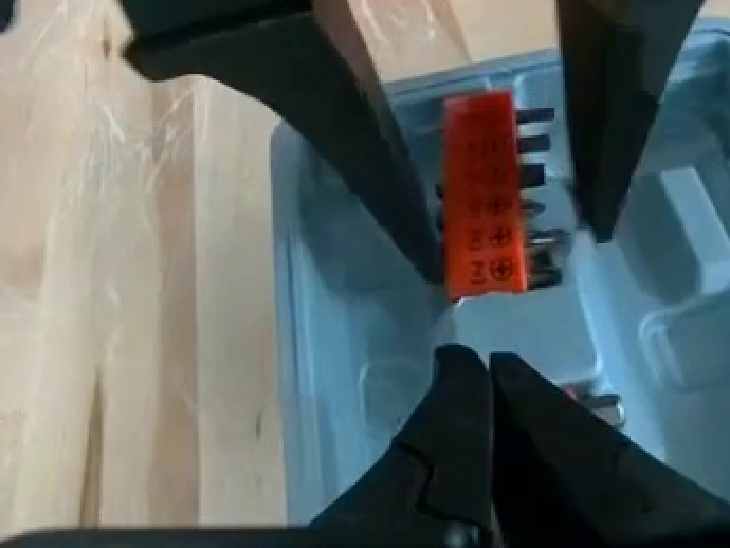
Q: depth check: the spot at pixel [39, 377] beyond the spot at pixel [703, 460]?
1: Yes
2: No
A: 1
Q: Distance of the spot at pixel [661, 180] from camera < 10 inches?
1: No
2: Yes
A: 2
Q: what depth is the spot at pixel [199, 43] at
1: 2.0 inches
2: 20.6 inches
3: 9.4 inches
4: 4.3 inches
A: 4
Q: I need to know which of the spot at pixel [608, 441] and the spot at pixel [66, 411] is farther from the camera.
1: the spot at pixel [66, 411]
2: the spot at pixel [608, 441]
A: 1
Q: depth from camera for the spot at pixel [333, 485]
1: 11.1 inches
2: 22.1 inches
3: 44.0 inches
4: 5.6 inches
A: 4
